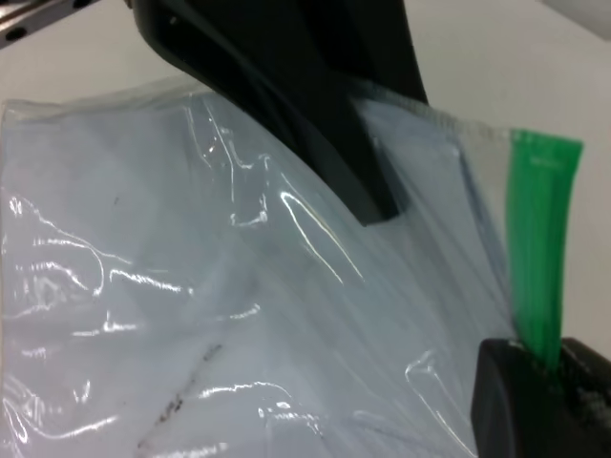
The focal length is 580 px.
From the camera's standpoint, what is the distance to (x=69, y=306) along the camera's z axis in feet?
0.942

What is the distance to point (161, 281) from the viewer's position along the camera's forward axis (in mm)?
286

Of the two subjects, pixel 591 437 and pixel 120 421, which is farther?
pixel 120 421

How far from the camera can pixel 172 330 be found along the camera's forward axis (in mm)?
270

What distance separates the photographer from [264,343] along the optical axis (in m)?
0.259

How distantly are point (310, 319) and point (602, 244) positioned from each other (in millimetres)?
131

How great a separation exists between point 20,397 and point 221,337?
95 mm

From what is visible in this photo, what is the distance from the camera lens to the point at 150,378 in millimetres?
259

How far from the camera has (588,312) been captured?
239mm

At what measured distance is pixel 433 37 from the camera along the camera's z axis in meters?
0.366

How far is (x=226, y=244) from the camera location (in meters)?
0.293

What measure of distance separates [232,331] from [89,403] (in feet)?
0.227

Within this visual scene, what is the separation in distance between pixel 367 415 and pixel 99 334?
0.130 m

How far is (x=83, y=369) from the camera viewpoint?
26.7cm

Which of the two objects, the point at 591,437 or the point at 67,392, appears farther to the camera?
the point at 67,392

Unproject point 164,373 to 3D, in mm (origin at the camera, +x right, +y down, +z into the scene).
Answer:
(-60, 62, 259)

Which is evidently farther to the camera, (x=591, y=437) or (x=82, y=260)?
(x=82, y=260)

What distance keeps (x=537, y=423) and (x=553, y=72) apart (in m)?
0.281

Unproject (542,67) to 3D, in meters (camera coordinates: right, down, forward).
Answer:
(0.137, -0.095, 0.332)

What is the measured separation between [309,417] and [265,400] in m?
0.020

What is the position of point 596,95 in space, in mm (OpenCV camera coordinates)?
(158, -74, 313)
